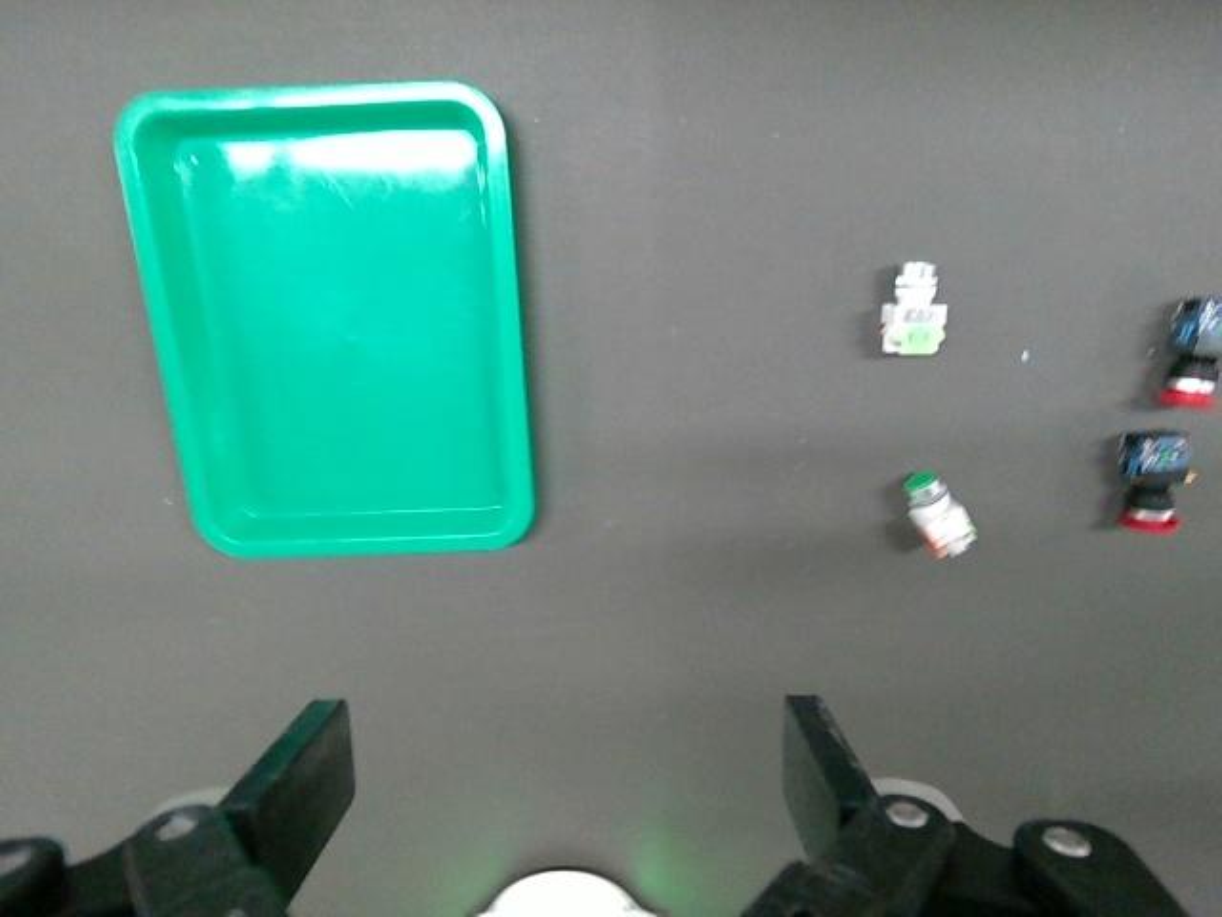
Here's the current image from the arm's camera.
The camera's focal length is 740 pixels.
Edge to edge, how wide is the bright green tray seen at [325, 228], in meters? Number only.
0.263
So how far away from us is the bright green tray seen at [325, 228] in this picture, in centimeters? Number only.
53.3
